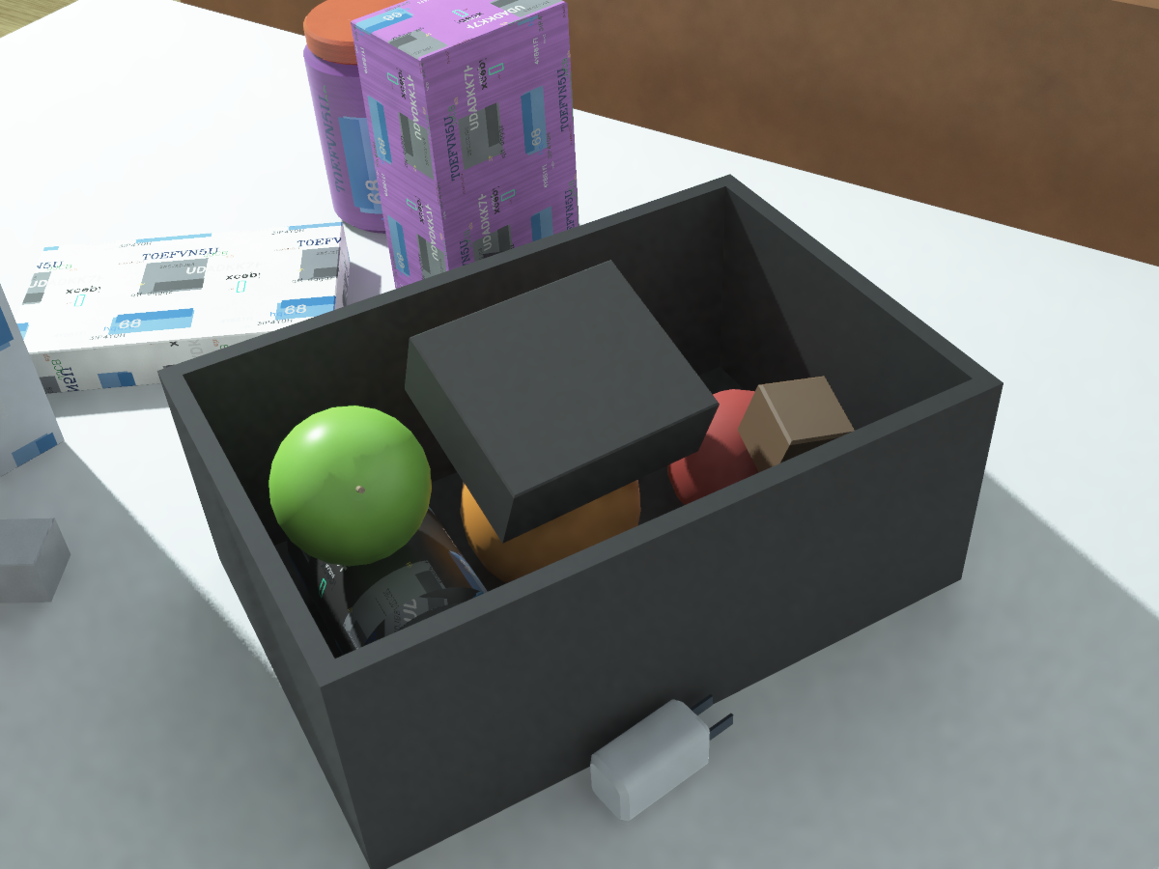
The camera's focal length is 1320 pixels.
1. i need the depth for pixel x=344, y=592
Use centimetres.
55.5
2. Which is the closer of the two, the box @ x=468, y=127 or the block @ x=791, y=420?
block
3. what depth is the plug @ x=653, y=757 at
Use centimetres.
52.6
